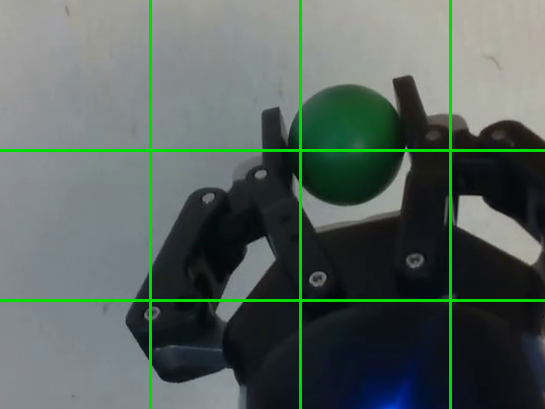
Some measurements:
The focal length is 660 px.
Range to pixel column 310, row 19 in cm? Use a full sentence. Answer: Pixel column 310, row 19 lies at roughly 39.1 centimetres from the camera.
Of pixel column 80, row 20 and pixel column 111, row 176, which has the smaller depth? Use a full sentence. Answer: Comparing how far pixel column 80, row 20 and pixel column 111, row 176 are from the camera, the nearer is pixel column 80, row 20.
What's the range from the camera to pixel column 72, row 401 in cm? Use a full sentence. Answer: In camera coordinates, pixel column 72, row 401 has a depth of 61.9 centimetres.
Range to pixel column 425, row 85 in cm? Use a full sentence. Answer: From the viewpoint of this photo, pixel column 425, row 85 is 42.0 centimetres away.
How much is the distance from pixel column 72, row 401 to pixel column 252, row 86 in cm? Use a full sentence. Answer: Pixel column 252, row 86 lies at a distance from pixel column 72, row 401 of about 37.0 centimetres.
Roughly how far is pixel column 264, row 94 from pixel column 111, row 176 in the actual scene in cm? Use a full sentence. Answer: A straight line from pixel column 264, row 94 to pixel column 111, row 176 would be 12.3 centimetres long.
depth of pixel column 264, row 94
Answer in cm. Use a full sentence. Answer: Pixel column 264, row 94 lies at roughly 42.1 centimetres from the camera.
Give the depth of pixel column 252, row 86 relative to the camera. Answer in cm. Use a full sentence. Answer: The distance between the lens and pixel column 252, row 86 is 41.8 centimetres.
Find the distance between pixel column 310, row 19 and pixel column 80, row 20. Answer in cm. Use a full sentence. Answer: Pixel column 310, row 19 and pixel column 80, row 20 sit about 13.4 centimetres from each other.
